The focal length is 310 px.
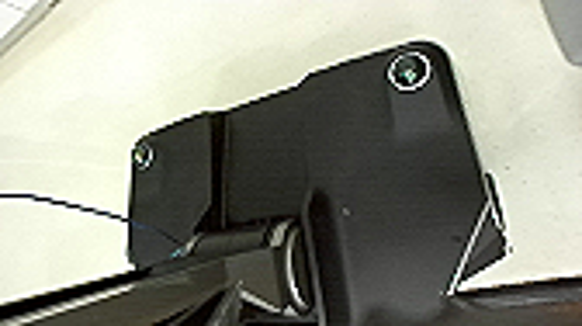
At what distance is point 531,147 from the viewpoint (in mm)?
598

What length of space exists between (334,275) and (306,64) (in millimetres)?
579

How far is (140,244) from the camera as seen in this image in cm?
63.1

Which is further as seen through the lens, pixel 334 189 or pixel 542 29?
pixel 542 29

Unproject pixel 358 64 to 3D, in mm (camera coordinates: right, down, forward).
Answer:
(104, -150, 476)

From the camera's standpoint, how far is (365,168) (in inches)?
17.48

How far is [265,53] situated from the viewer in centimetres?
88.6

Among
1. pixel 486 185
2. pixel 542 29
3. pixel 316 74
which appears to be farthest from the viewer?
pixel 542 29

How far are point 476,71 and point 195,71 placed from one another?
76.6 cm

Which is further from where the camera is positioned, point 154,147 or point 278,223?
point 154,147

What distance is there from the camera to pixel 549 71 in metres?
0.601

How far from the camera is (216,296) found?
27.5cm

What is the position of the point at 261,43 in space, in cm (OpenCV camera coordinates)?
(-8.2, -34.0, 89.4)

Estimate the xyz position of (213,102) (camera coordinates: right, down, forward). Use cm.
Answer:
(-23.3, -18.2, 94.6)

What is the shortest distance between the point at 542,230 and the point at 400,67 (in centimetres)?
42.6

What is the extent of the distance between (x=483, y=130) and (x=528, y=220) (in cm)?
18.9

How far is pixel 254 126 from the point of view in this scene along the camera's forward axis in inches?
23.79

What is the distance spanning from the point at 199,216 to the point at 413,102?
40.2cm

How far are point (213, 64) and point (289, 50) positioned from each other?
0.833 feet

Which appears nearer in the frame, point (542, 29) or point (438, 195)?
point (438, 195)

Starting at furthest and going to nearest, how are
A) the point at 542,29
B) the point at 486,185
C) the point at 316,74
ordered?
1. the point at 542,29
2. the point at 316,74
3. the point at 486,185

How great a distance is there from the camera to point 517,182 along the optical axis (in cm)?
60.0

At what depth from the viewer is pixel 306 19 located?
842 millimetres
